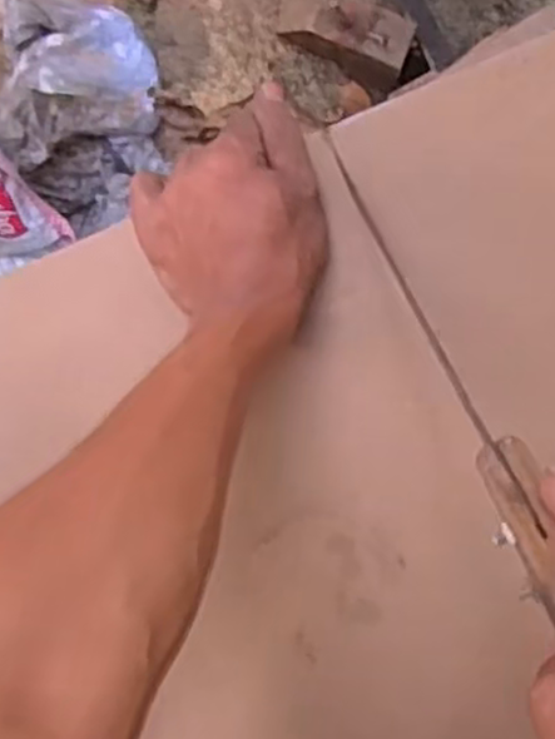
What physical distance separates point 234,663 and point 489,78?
35.1cm

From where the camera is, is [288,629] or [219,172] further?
[288,629]

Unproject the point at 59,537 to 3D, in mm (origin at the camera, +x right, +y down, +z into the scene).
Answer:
(-70, 54, 323)

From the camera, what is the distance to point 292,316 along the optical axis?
47.3 cm

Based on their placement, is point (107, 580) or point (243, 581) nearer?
point (107, 580)

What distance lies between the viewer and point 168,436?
376 mm

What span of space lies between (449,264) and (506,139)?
0.079 metres

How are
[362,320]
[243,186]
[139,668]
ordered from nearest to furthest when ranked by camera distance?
[139,668], [243,186], [362,320]

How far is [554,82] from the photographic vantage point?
0.539 meters

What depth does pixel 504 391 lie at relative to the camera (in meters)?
0.573

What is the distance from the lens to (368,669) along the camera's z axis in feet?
1.771

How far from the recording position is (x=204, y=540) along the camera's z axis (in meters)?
0.363

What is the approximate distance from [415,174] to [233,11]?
1.205 ft

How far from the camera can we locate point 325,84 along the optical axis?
813mm

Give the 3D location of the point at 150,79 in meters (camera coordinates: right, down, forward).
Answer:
(-0.105, -0.243, 0.804)

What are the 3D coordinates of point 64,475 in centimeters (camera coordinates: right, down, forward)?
(-7.4, 3.7, 34.8)

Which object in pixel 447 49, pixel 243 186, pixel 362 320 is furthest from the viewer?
pixel 447 49

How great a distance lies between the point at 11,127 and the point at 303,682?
1.610ft

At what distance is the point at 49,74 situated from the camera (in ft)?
2.522

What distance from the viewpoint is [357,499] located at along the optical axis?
0.526 m

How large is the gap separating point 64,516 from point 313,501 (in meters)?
0.217

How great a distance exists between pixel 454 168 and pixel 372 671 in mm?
285

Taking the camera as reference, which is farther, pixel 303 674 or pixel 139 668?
pixel 303 674
